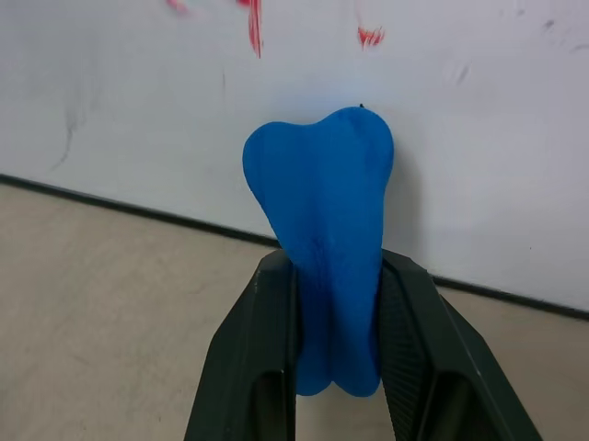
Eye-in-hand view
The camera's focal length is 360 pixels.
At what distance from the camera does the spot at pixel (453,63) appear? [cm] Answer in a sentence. In camera coordinates, the spot at pixel (453,63) has a depth of 8.5 cm.
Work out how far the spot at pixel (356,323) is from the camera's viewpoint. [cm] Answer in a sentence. By my estimate, the spot at pixel (356,323) is 8.2 cm from the camera.
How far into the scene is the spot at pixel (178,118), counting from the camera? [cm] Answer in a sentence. The camera sees the spot at pixel (178,118) at a depth of 10.5 cm.
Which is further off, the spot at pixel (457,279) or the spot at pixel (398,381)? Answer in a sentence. Comparing how far the spot at pixel (457,279) and the spot at pixel (398,381) are from the camera, the farther is the spot at pixel (457,279).
